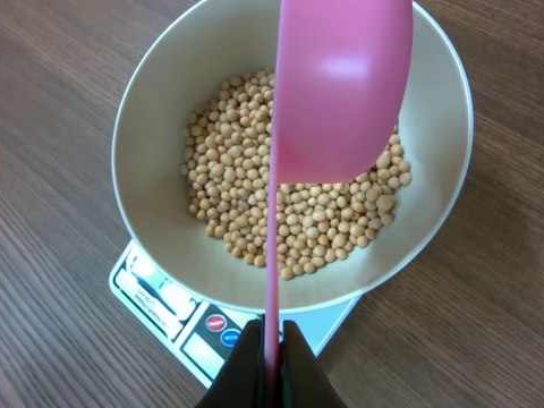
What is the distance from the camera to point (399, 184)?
0.659 ft

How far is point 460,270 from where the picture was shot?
0.227m

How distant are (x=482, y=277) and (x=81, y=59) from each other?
38.1cm

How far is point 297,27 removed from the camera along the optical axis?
0.321ft

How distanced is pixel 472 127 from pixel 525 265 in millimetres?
125

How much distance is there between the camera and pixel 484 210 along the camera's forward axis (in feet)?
0.757

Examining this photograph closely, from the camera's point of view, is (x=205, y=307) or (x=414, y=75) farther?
(x=205, y=307)

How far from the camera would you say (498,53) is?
0.250m

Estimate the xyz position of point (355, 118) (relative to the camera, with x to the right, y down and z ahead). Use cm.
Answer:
(2.4, -2.4, 10.5)

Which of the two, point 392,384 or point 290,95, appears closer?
point 290,95

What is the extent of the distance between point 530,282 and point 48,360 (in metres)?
0.345

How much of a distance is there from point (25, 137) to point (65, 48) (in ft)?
0.314

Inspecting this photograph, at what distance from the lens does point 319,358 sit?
0.772ft

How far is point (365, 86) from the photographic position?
0.329 ft

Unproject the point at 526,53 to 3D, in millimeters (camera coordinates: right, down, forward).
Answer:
(173, -102, 246)

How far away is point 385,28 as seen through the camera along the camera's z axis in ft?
0.321

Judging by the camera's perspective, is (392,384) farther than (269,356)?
Yes

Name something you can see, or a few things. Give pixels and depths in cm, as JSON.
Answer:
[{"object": "white bowl", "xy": [141, 147], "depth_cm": 20.0}, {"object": "pink scoop", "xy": [339, 92], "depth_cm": 10.1}]
